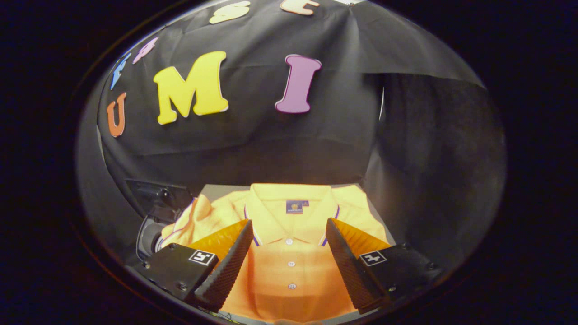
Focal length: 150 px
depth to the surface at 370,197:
604 millimetres
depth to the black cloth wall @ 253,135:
565 millimetres
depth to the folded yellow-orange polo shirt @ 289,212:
209 millimetres
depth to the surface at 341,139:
578 millimetres
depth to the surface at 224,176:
649 millimetres
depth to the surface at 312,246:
157 millimetres
